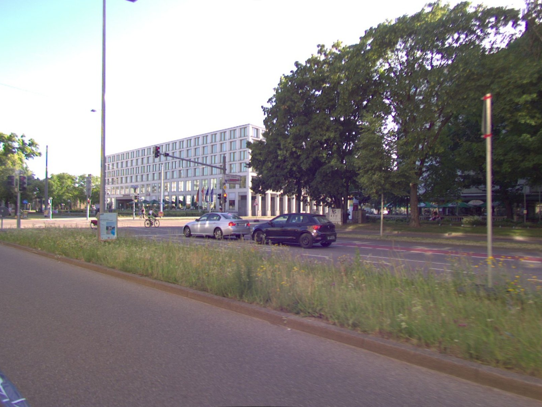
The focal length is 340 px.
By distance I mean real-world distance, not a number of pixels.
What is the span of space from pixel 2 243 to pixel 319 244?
12999mm

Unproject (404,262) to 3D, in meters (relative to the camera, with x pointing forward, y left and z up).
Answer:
(9.67, -3.77, -1.61)

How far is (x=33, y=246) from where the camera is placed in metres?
11.3

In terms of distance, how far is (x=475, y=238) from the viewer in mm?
20021

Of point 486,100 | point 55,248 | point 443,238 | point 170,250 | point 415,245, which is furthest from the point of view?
point 443,238

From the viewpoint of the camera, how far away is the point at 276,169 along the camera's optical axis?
93.7 ft

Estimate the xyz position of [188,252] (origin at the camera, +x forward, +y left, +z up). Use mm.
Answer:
(8622, 2103, -1227)

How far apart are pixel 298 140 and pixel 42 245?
1852 cm

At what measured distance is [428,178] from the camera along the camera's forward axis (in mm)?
29163

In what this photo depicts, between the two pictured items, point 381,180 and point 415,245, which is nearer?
point 415,245

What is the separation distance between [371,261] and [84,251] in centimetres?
794

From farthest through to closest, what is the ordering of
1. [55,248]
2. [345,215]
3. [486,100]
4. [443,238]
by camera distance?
[345,215] → [443,238] → [55,248] → [486,100]

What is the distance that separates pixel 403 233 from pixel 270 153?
12.3 metres

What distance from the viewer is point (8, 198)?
61.0 metres

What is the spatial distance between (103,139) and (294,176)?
78.6 feet

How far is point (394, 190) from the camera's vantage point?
20.5m

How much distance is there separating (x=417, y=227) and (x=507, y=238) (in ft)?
22.2

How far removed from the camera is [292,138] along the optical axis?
25.7 metres

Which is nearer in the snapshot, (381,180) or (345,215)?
(381,180)

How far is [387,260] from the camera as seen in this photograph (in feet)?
32.4

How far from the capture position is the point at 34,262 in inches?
350

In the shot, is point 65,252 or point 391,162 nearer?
point 65,252

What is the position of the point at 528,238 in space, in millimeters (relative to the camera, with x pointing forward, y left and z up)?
(19517, -14455, -1931)
